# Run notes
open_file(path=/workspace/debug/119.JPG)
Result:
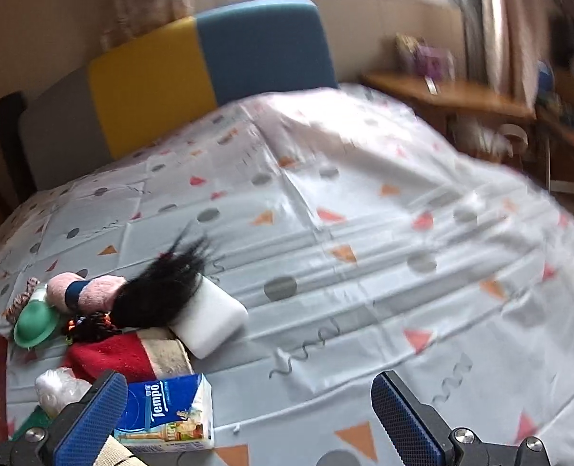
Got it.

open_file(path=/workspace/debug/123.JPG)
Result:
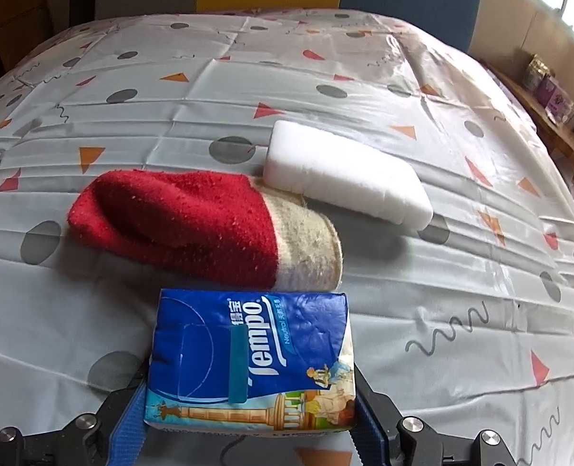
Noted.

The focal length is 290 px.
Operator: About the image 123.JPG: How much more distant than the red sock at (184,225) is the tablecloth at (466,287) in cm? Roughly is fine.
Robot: About 4 centimeters
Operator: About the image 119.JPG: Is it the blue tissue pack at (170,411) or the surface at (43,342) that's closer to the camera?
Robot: The blue tissue pack at (170,411)
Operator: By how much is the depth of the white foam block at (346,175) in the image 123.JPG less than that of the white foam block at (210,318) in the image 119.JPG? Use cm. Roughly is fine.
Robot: 8 centimeters
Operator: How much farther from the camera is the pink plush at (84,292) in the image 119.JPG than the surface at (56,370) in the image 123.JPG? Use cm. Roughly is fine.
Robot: 16 centimeters
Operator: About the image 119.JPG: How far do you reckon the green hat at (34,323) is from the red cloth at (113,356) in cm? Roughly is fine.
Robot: About 15 centimeters
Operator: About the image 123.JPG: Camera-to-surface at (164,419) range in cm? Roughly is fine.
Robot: About 7 centimeters
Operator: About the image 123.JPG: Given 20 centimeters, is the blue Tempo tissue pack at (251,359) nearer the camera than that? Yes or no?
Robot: Yes
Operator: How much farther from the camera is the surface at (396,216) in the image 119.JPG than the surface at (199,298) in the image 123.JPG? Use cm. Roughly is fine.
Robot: 23 centimeters
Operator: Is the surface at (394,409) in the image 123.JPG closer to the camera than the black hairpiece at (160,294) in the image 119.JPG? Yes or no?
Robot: Yes
